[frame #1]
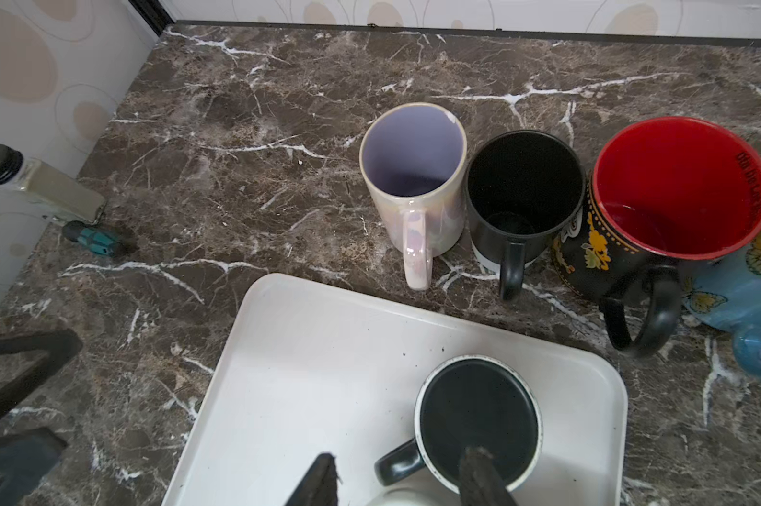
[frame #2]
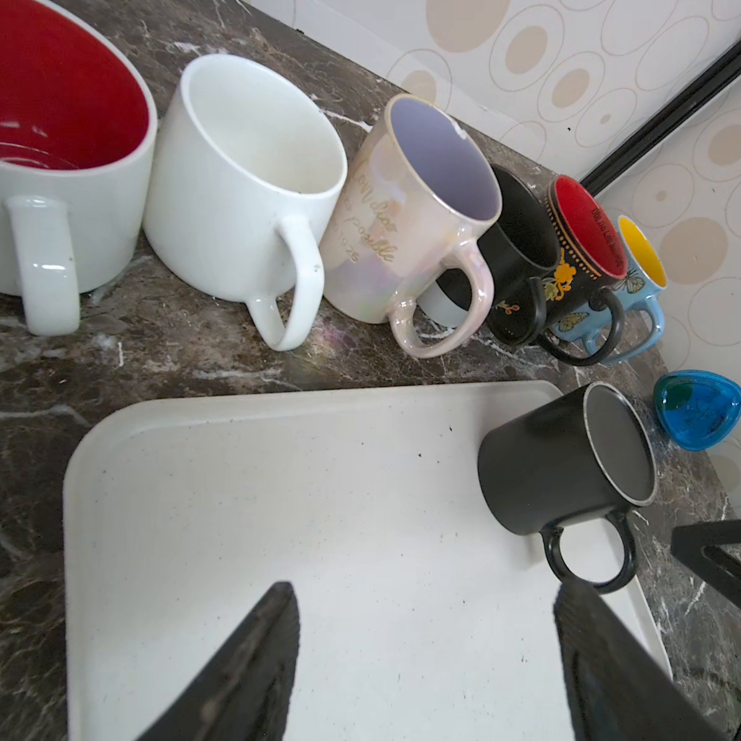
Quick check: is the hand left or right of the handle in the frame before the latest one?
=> left
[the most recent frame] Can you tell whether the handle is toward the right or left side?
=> right
